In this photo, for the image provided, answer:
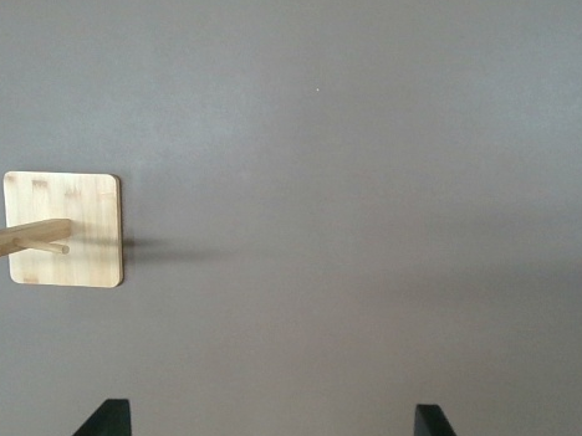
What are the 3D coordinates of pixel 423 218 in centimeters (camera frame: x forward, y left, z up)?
(65.8, -18.2, -0.1)

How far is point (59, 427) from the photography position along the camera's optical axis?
2.378ft

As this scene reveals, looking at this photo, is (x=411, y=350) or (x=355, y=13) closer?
(x=355, y=13)

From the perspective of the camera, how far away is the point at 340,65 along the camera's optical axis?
2.112ft

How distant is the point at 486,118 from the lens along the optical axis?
63.9 centimetres

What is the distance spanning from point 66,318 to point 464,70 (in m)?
0.656

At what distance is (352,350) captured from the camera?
683 mm

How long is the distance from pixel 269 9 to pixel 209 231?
0.305 m

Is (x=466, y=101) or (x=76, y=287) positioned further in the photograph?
(x=76, y=287)

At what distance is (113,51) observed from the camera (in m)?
0.660

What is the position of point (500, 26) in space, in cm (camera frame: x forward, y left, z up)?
(62.6, -27.0, 24.6)

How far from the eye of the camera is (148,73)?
0.661 meters

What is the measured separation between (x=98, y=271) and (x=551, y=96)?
0.660 metres

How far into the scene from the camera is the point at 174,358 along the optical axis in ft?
2.301

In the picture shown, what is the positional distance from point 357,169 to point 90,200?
370 millimetres

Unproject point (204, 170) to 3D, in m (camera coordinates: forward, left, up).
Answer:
(0.669, 0.118, 0.064)

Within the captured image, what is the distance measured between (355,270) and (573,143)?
0.337 metres

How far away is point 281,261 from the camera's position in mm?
676

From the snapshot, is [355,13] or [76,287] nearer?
[355,13]

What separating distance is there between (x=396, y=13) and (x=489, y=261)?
13.93 inches

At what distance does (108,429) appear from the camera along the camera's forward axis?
0.133 meters
